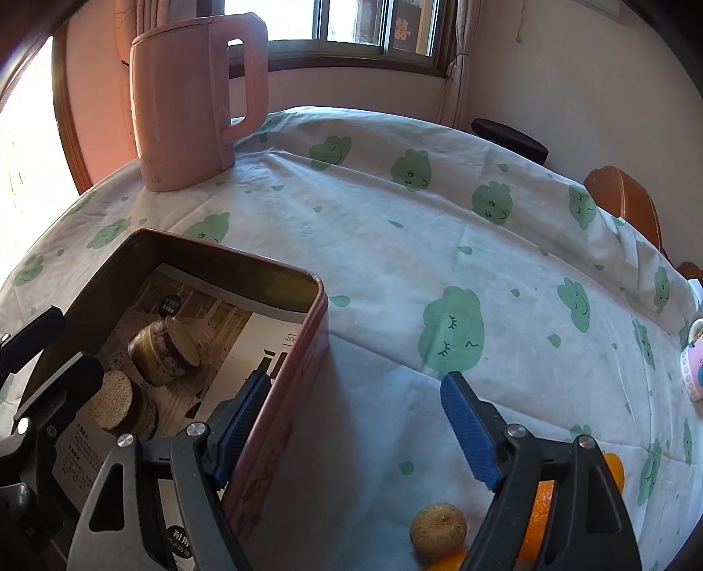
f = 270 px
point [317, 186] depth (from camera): 25 centimeters
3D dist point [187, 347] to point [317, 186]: 19 centimeters
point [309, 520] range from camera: 9 centimeters
